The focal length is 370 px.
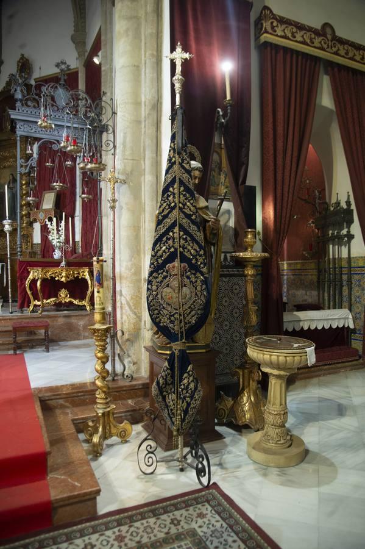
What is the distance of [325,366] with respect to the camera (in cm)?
512

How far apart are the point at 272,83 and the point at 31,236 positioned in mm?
6850

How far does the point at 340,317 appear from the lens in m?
5.39

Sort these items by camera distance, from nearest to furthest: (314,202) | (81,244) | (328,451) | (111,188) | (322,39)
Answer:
(328,451) → (111,188) → (322,39) → (314,202) → (81,244)

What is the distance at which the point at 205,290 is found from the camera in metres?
2.45

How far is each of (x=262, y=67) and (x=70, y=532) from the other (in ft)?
16.7

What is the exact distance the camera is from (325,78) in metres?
5.38

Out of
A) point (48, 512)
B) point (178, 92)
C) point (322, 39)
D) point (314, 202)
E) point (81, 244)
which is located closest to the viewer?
point (48, 512)

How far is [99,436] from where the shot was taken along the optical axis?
2.88 metres

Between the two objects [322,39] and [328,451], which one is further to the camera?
[322,39]

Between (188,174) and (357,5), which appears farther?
(357,5)

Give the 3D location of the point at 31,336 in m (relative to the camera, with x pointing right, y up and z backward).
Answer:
(-2.24, -0.92, -5.52)

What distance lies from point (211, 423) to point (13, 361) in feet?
8.58

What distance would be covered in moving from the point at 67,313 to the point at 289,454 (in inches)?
164

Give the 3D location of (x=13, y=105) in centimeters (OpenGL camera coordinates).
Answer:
(-453, 452, -996)

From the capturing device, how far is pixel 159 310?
2.48 m

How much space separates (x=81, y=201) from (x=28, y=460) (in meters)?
7.17

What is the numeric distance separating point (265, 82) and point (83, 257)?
4292 millimetres

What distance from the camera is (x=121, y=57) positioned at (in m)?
4.00

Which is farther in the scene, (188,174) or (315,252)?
(315,252)

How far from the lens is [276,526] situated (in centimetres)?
204

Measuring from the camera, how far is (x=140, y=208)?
398cm

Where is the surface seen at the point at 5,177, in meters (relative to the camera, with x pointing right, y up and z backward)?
(-4.64, 2.55, -9.72)
